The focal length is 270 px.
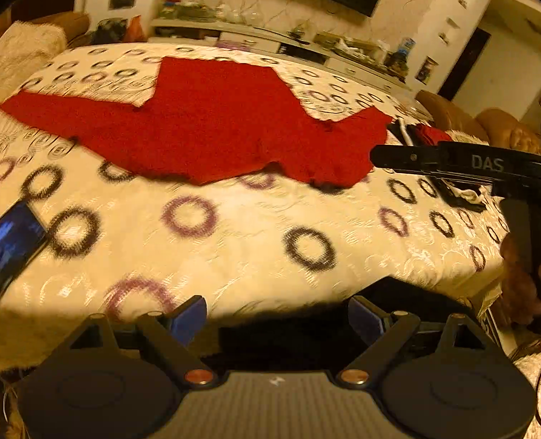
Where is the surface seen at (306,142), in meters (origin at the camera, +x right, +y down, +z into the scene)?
(0.064, -0.140, 0.463)

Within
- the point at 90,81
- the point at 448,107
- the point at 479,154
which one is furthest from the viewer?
the point at 448,107

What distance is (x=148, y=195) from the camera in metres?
0.300

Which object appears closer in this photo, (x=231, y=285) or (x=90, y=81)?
(x=231, y=285)

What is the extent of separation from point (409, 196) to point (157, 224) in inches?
16.51

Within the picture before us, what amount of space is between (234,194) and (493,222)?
0.640m

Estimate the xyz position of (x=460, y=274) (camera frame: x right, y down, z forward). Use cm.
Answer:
(31.7, 8.7, 35.4)

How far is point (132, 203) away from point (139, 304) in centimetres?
12.9

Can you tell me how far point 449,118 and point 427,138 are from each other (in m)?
1.182

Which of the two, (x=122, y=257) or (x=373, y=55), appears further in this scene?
(x=373, y=55)

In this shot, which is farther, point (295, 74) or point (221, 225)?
point (295, 74)

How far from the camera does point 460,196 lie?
19.33 inches

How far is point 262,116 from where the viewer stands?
497mm

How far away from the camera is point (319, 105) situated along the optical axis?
0.624 metres

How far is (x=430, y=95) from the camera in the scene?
149.5cm

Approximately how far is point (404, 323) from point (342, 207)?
295 mm

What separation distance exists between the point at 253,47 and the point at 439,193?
74.78 inches

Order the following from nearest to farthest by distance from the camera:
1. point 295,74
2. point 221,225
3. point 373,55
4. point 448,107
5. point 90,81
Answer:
point 221,225 < point 90,81 < point 295,74 < point 448,107 < point 373,55

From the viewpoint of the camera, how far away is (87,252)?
0.230 meters

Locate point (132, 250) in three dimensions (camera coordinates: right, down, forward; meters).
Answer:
(-0.143, 0.030, 0.247)

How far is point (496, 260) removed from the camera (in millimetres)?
402

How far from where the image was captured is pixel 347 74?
2049mm

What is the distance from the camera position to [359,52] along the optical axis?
80.48 inches
